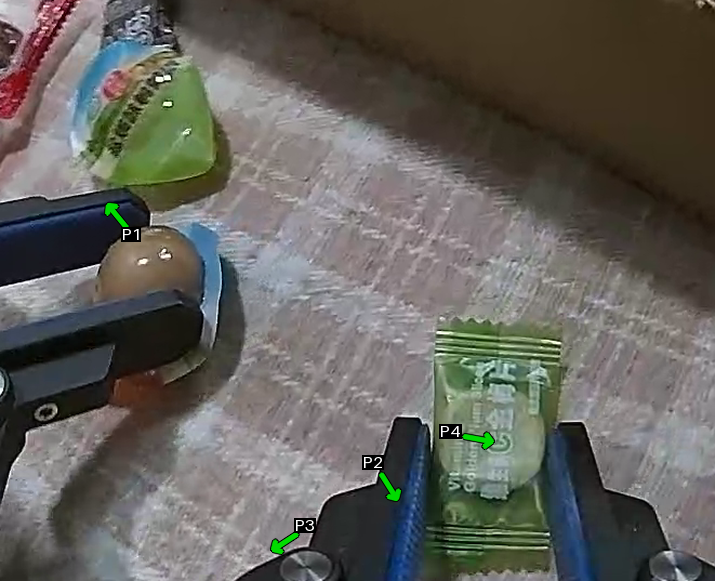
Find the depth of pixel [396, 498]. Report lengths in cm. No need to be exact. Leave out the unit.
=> 9
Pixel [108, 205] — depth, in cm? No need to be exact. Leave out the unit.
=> 15
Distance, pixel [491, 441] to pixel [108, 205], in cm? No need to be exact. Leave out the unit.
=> 10
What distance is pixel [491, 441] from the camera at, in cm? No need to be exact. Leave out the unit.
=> 12
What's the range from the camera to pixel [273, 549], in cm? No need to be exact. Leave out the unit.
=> 13
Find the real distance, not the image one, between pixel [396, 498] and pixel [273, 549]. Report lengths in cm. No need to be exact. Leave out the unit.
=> 5
